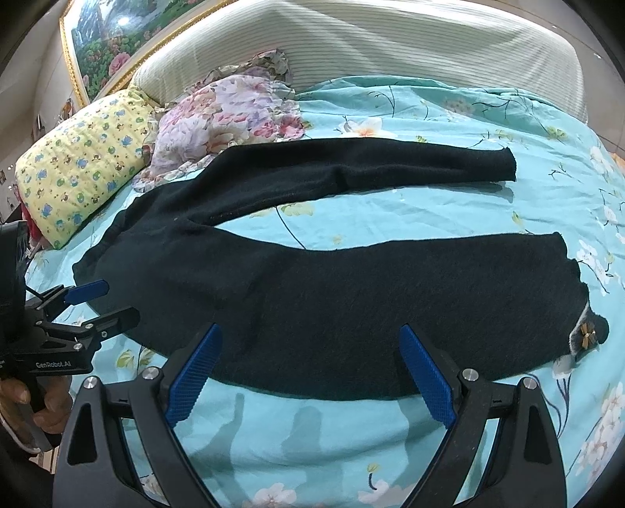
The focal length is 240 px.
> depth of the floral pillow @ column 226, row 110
Depth: 43.4 cm.
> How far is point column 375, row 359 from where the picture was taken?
That's 12.8 cm.
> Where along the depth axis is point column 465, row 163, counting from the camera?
It's 20.5 cm away.
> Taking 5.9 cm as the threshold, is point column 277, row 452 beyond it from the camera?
yes
